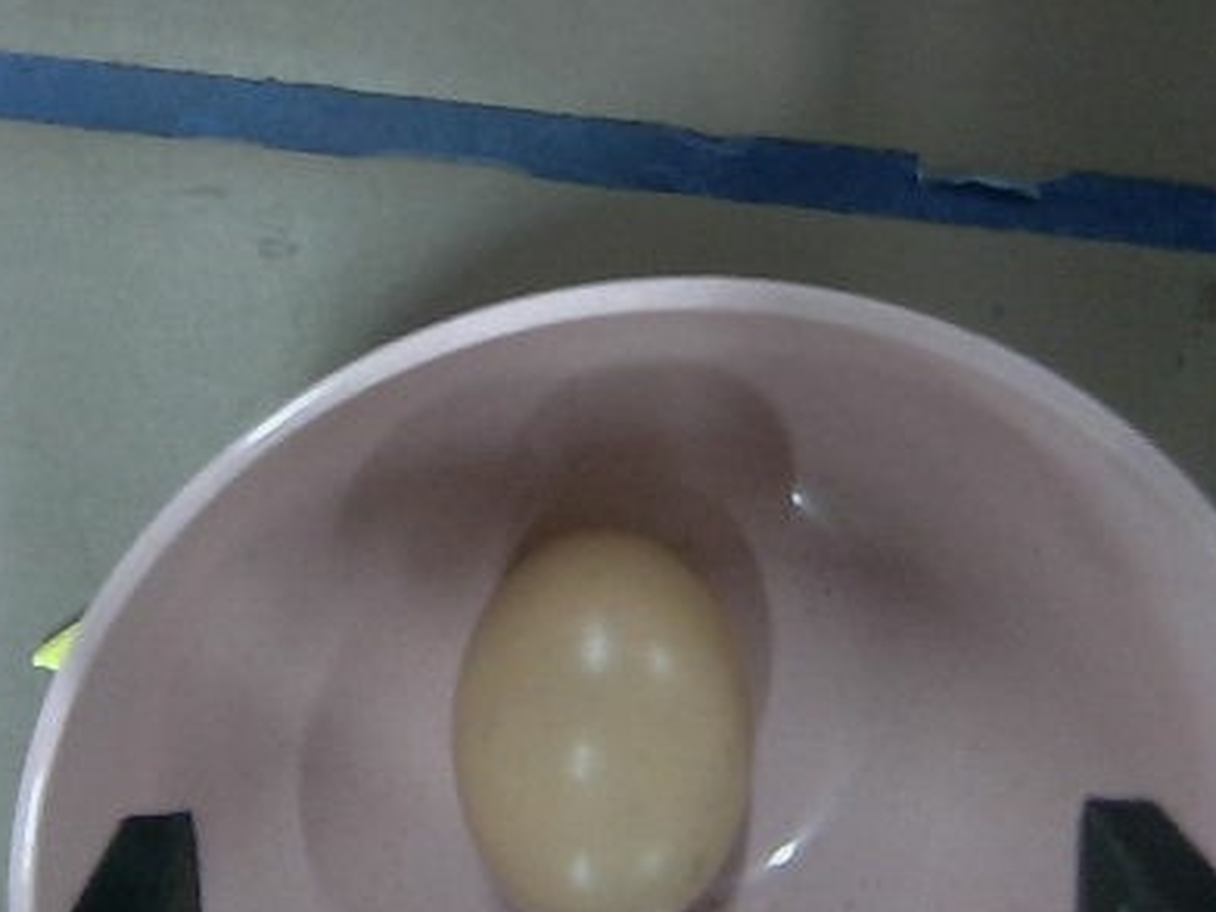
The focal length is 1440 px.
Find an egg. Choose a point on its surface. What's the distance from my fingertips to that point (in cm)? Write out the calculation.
Where the fingertips would meet: pixel (627, 846), depth ≈ 16.0 cm
Egg: pixel (601, 711), depth ≈ 19.4 cm
Ahead = object depth - fingertip depth = 19.4 - 16.0 = 3.4 cm
Right of the fingertips ≈ -0.1 cm
Down from the fingertips ≈ -0.6 cm
Straight-line distance = √(ahead² + right² + down²) = √(3.4² + (-0.1)² + (-0.6)²) = 3.5 cm
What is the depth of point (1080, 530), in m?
0.169
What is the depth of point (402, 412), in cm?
17.8
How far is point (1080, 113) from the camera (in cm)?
21.3
